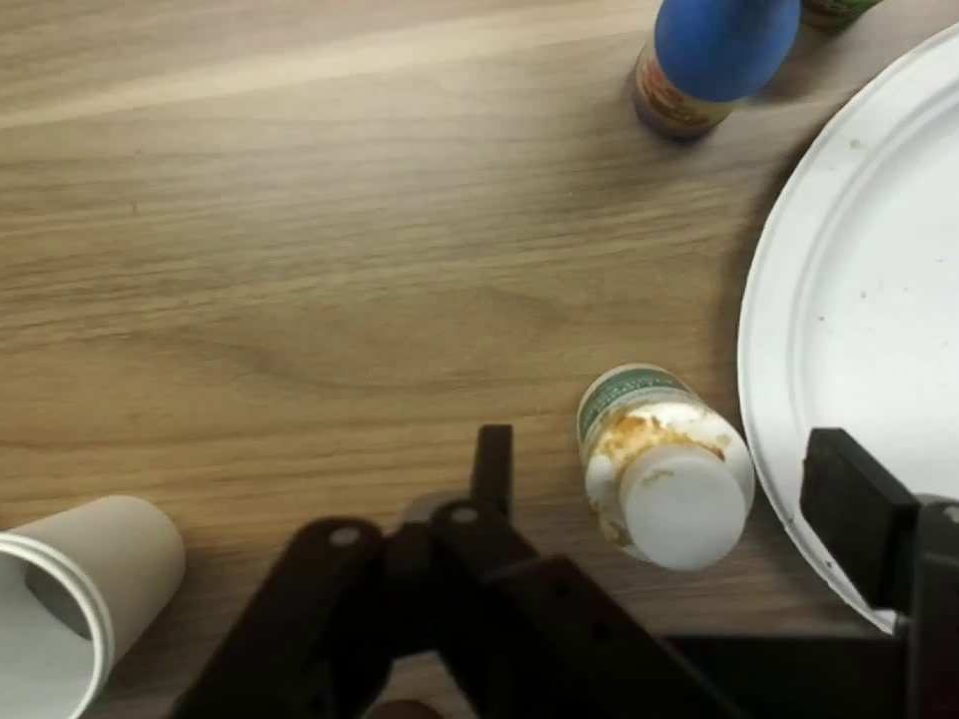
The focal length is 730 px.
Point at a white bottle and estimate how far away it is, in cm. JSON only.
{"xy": [668, 470], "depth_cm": 15.7}
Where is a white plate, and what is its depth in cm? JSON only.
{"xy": [952, 331], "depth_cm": 24.5}
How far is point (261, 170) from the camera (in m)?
0.246
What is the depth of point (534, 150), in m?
0.242
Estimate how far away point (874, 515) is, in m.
0.133
